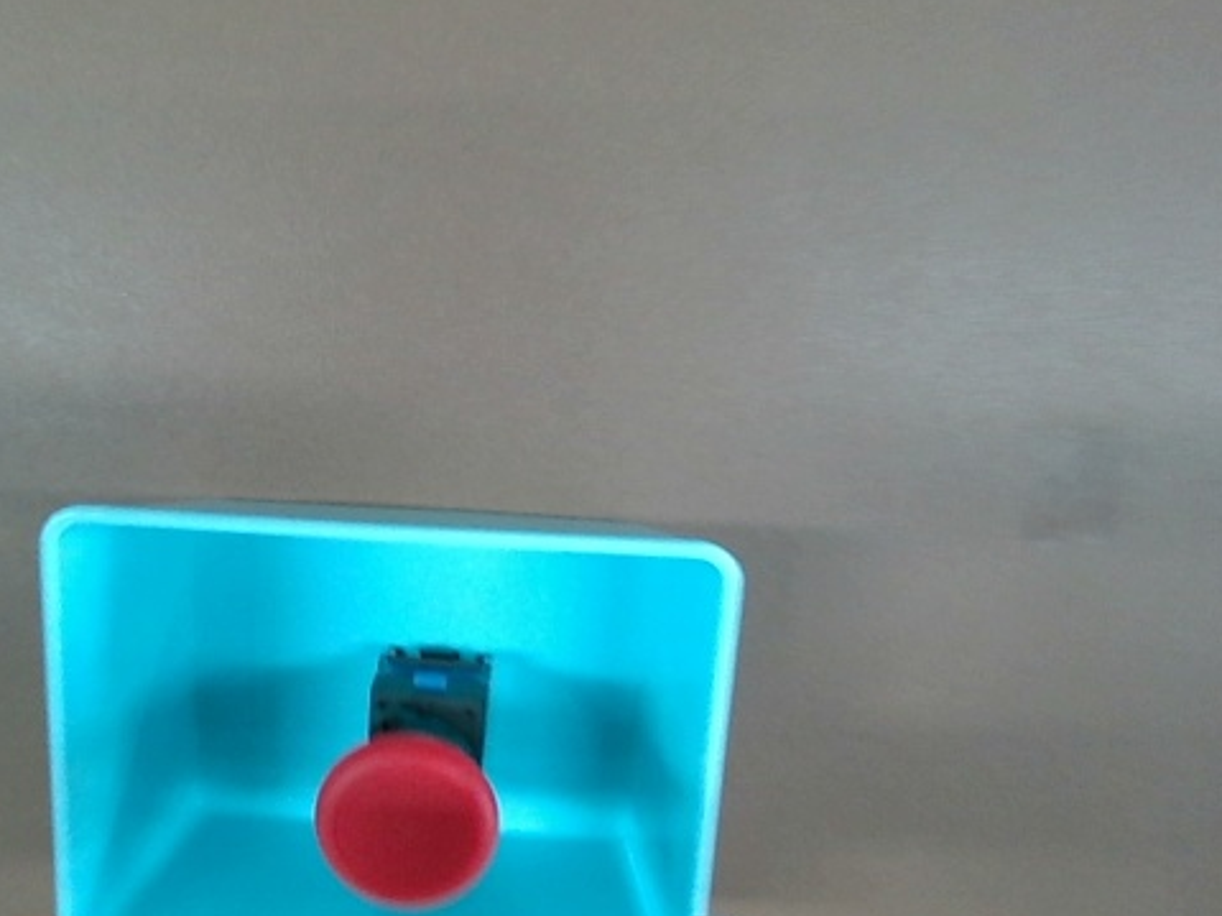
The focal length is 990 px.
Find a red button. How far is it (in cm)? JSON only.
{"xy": [404, 805], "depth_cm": 20.4}
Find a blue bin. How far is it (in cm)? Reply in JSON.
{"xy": [218, 636], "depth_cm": 28.5}
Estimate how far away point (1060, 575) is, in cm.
26.8
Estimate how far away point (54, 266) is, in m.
0.265
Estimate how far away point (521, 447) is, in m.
0.268
